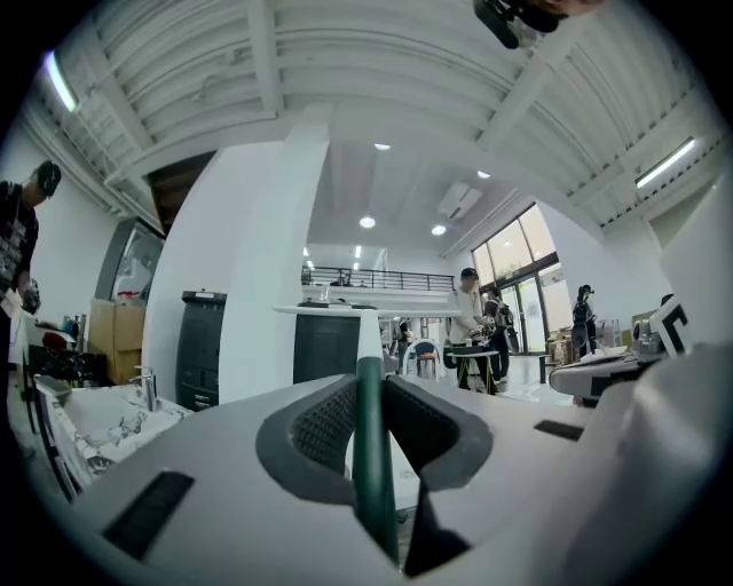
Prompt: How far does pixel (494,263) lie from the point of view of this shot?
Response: 568.3 cm or so.

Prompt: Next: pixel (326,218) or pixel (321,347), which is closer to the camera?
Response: Pixel (321,347) is nearer.

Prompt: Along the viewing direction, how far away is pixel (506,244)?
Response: Close to 504.5 cm.

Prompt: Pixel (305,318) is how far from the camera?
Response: It's 92.8 cm away.

